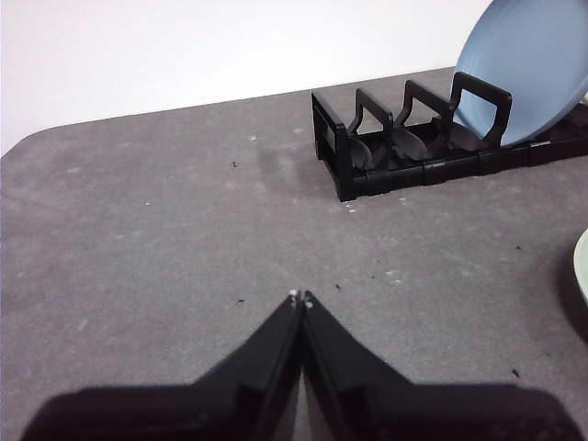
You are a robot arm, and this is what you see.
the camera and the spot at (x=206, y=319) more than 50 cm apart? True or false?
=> False.
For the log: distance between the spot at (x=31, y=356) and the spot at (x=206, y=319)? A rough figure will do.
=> The actual distance between the spot at (x=31, y=356) and the spot at (x=206, y=319) is close to 12 cm.
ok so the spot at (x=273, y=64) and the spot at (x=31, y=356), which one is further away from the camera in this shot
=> Of the spot at (x=273, y=64) and the spot at (x=31, y=356), the more distant from the viewpoint is the spot at (x=273, y=64).
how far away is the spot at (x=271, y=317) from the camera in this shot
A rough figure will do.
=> Measured from the camera, the spot at (x=271, y=317) is 11 cm away.
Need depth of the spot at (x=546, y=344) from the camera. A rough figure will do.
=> Along the camera's viewing axis, the spot at (x=546, y=344) is 26 cm out.
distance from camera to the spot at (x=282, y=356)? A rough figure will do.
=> From where the picture was taken, the spot at (x=282, y=356) is about 9 cm away.
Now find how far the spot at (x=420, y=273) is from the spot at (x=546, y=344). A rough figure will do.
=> The Euclidean distance from the spot at (x=546, y=344) to the spot at (x=420, y=273) measures 9 cm.
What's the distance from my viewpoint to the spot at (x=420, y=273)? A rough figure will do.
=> The spot at (x=420, y=273) sits 32 cm from the camera.
